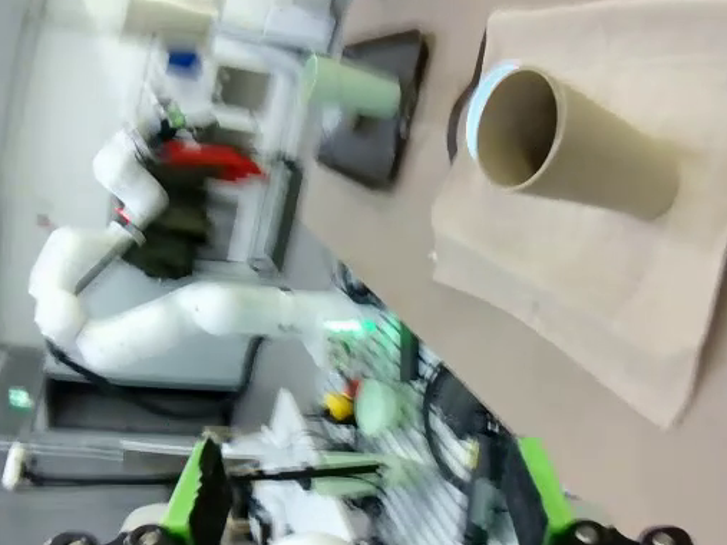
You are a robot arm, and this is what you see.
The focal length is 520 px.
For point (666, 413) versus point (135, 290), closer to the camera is point (666, 413).
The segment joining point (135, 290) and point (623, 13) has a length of 4.344 metres.
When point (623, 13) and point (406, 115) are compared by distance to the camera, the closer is point (623, 13).
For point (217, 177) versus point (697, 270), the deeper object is point (217, 177).
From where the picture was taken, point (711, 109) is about 0.330 metres away.
